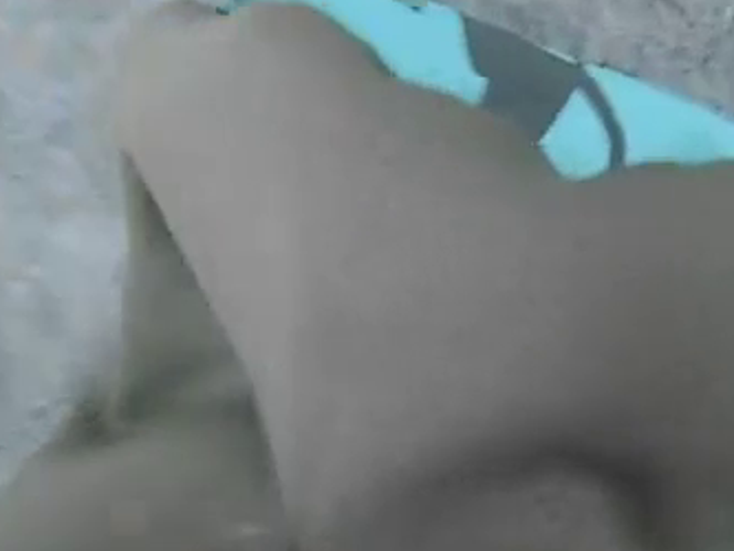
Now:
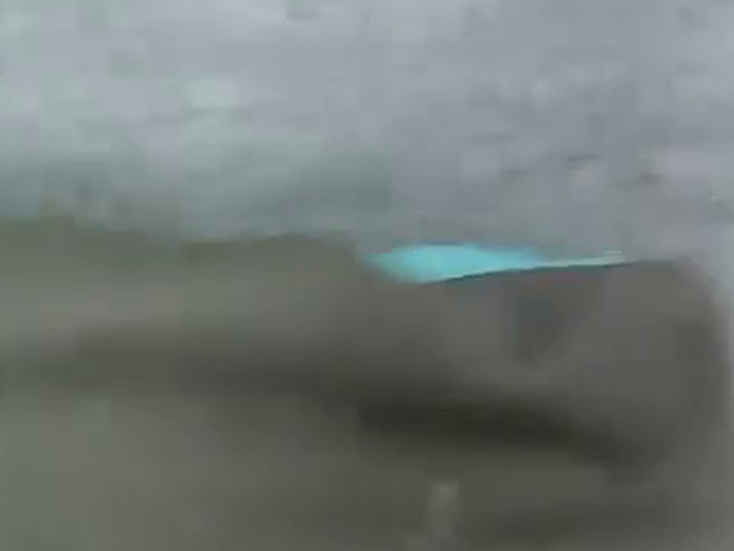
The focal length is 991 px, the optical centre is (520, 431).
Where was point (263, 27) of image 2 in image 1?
out of view
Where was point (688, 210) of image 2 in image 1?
out of view
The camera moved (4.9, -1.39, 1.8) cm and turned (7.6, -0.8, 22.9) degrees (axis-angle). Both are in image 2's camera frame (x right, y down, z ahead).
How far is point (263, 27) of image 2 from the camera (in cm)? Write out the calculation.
Same point in image 1: out of view, so can't triangulate
Depth by eye ≈ 20.0 cm
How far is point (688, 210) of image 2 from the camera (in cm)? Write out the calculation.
Same point in image 1: out of view, so can't triangulate
Depth by eye ≈ 22.8 cm
